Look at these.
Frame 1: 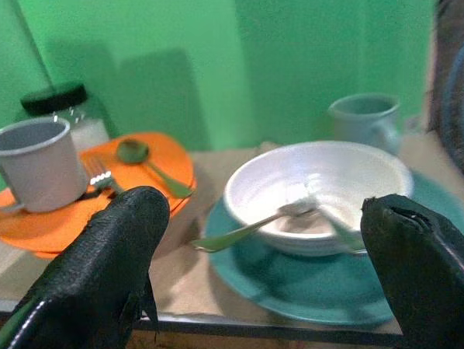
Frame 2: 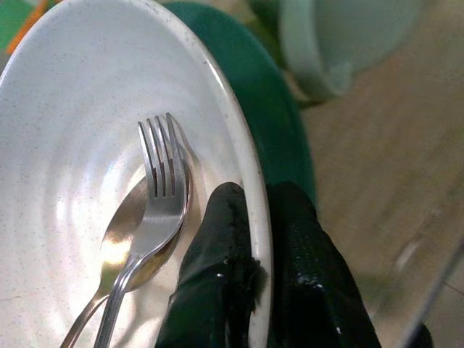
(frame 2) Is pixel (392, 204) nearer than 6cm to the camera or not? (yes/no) No
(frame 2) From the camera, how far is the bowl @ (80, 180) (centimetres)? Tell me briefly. Somewhere near 15.8cm.
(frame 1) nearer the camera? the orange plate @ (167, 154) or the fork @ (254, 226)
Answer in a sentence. The nearer one is the fork.
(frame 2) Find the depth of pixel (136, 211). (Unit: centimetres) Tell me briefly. About 14.0cm from the camera.
